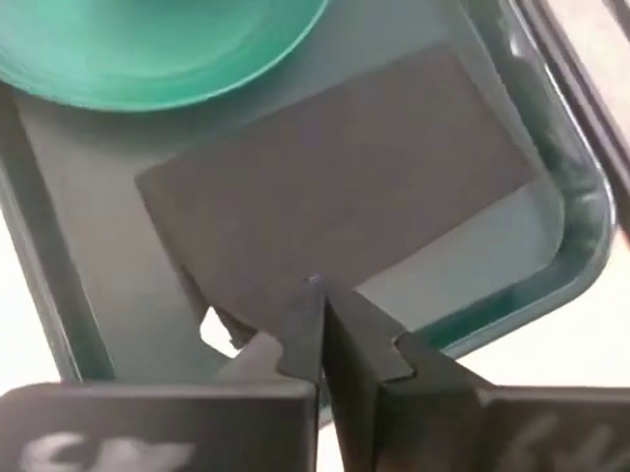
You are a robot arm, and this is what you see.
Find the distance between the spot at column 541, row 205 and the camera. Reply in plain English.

11.8 inches or so.

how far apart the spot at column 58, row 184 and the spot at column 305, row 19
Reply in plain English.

They're about 7.2 inches apart.

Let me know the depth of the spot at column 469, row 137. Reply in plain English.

About 11.8 inches.

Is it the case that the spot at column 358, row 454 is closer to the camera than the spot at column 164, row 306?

Yes

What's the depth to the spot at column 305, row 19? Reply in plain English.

About 10.4 inches.

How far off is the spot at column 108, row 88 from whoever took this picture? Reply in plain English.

Somewhere near 9.7 inches.

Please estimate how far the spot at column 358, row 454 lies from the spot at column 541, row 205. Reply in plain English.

They're about 10.8 inches apart.

